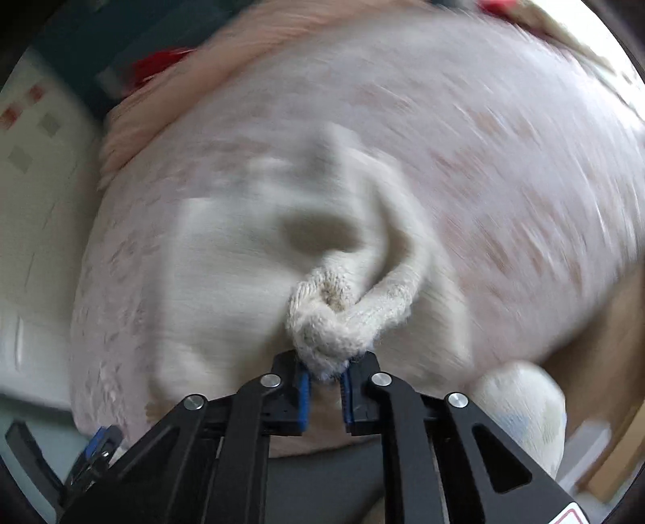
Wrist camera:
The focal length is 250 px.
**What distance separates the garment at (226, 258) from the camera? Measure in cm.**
It's 19.5cm away.

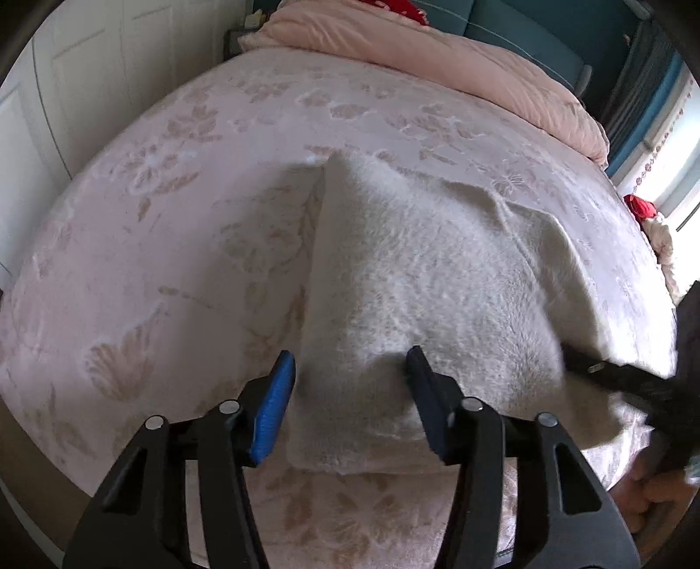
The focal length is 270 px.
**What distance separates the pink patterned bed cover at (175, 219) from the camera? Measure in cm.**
It's 19.4cm away.

